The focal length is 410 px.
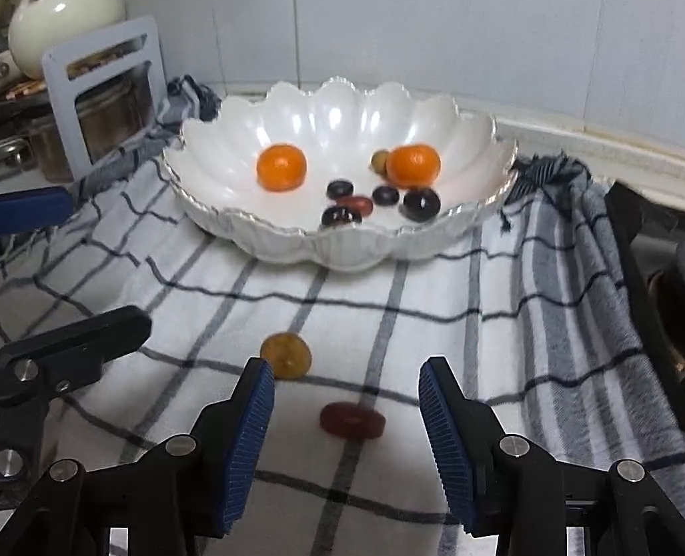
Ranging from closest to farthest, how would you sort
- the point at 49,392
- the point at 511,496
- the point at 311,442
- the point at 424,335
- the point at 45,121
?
1. the point at 511,496
2. the point at 49,392
3. the point at 311,442
4. the point at 424,335
5. the point at 45,121

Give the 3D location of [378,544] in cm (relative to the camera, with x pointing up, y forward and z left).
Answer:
(-11.8, 15.4, -1.5)

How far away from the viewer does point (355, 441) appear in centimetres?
19.4

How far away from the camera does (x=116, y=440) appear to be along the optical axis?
186 millimetres

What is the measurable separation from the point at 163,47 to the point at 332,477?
1.783 ft

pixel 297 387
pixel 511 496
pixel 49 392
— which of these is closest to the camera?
pixel 511 496

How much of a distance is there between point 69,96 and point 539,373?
0.460 metres

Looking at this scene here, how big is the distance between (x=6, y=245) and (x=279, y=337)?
0.325 metres

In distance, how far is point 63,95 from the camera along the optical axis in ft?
1.013

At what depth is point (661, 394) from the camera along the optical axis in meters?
0.151

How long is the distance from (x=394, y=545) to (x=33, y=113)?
520mm

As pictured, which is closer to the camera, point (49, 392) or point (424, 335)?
point (49, 392)

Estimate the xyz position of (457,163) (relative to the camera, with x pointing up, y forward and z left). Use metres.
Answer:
(0.105, 0.360, -0.107)

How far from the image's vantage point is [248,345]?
23.9 centimetres

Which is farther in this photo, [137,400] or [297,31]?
[297,31]

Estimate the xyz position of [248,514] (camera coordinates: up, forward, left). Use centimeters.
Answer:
(-10.9, 16.4, 4.3)

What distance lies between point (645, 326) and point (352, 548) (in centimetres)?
18.8

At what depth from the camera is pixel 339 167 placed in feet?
1.275

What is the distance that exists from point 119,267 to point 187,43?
13.12 inches

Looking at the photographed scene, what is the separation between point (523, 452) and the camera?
7.4 cm

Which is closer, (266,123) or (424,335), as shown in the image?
(424,335)

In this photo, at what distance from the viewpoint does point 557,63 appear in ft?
1.155

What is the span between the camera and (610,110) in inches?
14.29
